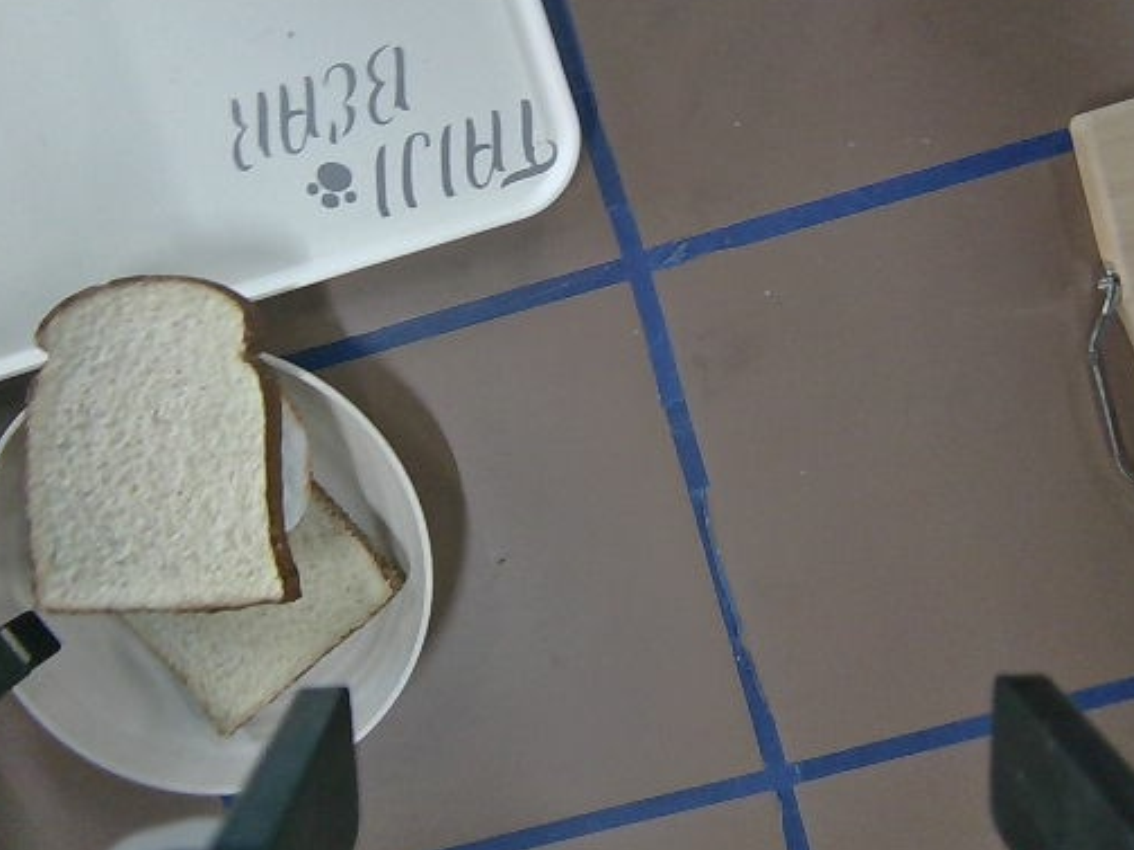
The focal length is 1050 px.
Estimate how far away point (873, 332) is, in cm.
44.8
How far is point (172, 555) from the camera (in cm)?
41.6
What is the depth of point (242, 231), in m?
0.452
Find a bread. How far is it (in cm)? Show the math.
Pixel: (156, 411)
Edge pixels: (137, 277), (167, 607)
Size in the image = √((167 - 137)² + (607 - 277)²) = 331 px
Physical size ≈ 13.2 cm
Depth = focal length × physical size / size in the image = 1050 × 13.2 / 331 = 41.9 cm
